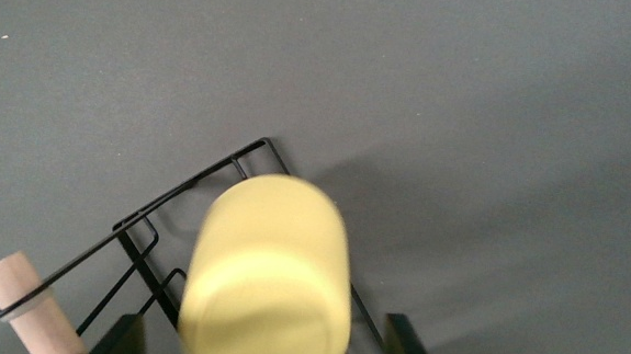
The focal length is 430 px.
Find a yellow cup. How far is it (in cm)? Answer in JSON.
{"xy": [265, 321], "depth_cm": 15.0}
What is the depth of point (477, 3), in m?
0.265
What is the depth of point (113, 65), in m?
0.294
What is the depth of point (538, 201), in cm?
28.5
